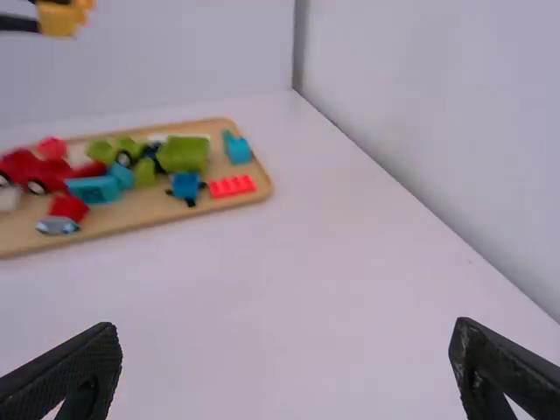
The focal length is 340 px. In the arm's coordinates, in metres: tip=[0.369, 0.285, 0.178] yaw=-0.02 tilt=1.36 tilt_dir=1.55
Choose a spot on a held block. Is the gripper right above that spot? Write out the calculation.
Held block: at (60, 19)
Spot straight below the gripper: below the image
Offset right in the image ≈ -0.178 m
Offset up in the image ≈ 0.253 m
Image right, in the arm's axes = (cos(yaw), sin(yaw)) = (cos(-0.02), sin(-0.02)) = (1.000, -0.020)
Image up, in the arm's axes = (-sin(yaw), cos(yaw)) = (0.020, 1.000)
Move = offset right * image right + offset up * image up = -0.178 * (1.000, -0.020) + 0.253 * (0.020, 1.000) = (-0.173, 0.257) m
Goal = tip + move = (0.369, 0.285) + (-0.173, 0.257) = (0.196, 0.542) m
Length of the move = sqrt((-0.173)^2 + 0.257^2) = 0.310 m
Lined up (within 0.02 m)? 0.310 >= 0.02, so no
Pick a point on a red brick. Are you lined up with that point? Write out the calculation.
Red brick: at (232, 185)
Spot straight below the gripper: below the image
Offset right in the image ≈ -0.067 m
Offset up in the image ≈ 0.361 m
Image right, in the arm's axes = (cos(yaw), sin(yaw)) = (cos(-0.02), sin(-0.02)) = (1.000, -0.020)
Image up, in the arm's axes = (-sin(yaw), cos(yaw)) = (0.020, 1.000)
Move = offset right * image right + offset up * image up = -0.067 * (1.000, -0.020) + 0.361 * (0.020, 1.000) = (-0.060, 0.362) m
Goal = tip + move = (0.369, 0.285) + (-0.060, 0.362) = (0.309, 0.647) m
Length of the move = sqrt((-0.060)^2 + 0.362^2) = 0.367 m
Lined up (within 0.02 m)? 0.367 >= 0.02, so no
